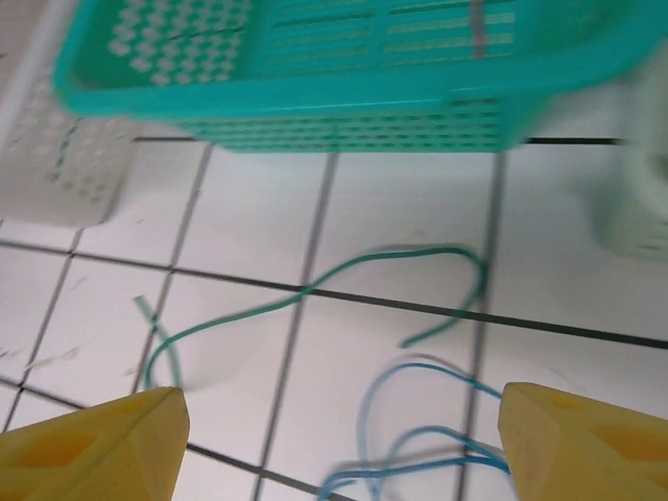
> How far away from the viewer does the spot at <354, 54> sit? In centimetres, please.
Approximately 27.8cm.
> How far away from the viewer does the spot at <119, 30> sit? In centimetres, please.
Approximately 22.5cm.
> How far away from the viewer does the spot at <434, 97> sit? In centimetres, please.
Approximately 13.2cm.
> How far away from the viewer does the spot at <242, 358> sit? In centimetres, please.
Approximately 24.1cm.
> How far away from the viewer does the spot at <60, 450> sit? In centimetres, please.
Approximately 7.1cm.
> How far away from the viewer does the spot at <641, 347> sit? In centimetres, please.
Approximately 18.0cm.
